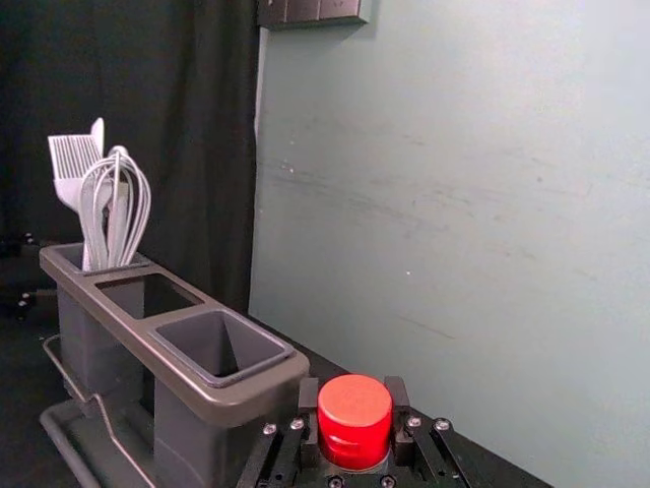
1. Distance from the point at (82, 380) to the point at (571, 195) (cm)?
Around 62.9 centimeters
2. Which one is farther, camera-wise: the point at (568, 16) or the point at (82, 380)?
The point at (568, 16)
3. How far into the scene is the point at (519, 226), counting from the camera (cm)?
Around 62.4 centimeters
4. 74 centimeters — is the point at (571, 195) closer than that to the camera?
Yes
